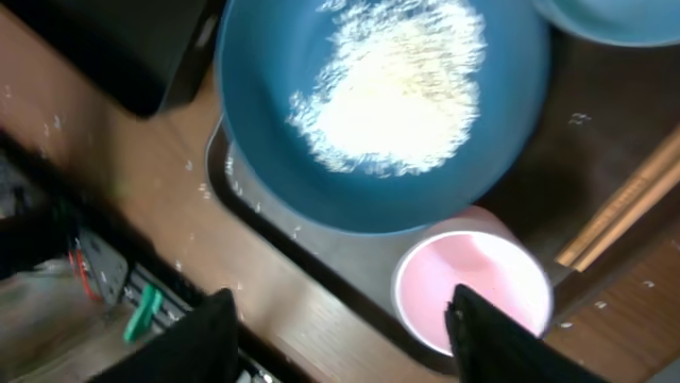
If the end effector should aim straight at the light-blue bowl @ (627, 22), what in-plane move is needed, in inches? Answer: right by 6.6 in and up by 3.0 in
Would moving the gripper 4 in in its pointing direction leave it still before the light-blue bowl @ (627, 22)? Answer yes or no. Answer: yes
